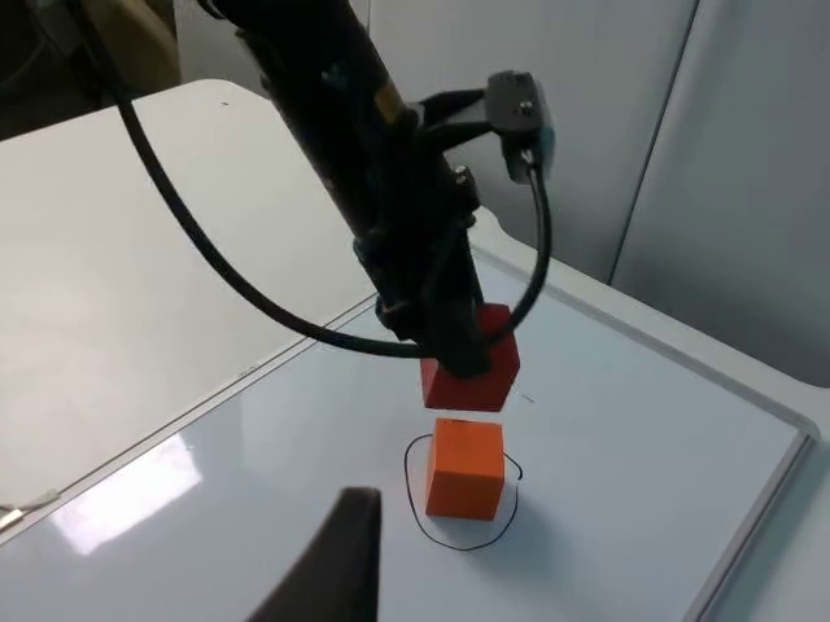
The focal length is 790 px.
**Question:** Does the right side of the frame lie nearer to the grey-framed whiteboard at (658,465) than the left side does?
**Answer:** yes

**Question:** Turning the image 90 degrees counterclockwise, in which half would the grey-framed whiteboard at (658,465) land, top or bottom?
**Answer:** top

